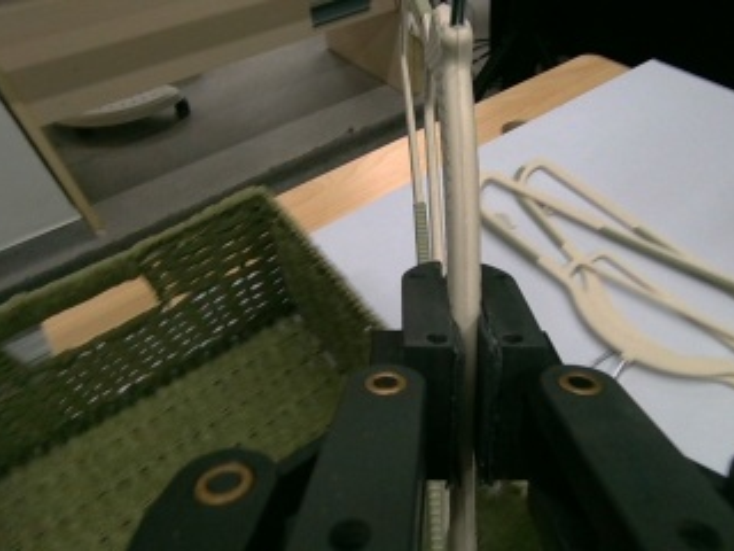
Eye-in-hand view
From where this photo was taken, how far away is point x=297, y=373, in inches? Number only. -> 14.6
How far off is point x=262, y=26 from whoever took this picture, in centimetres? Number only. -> 138.7
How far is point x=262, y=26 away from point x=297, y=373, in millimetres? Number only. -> 1288
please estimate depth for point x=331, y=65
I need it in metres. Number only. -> 2.023
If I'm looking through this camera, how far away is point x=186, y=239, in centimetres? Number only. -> 32.2
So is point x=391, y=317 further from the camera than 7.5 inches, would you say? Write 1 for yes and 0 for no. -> 1
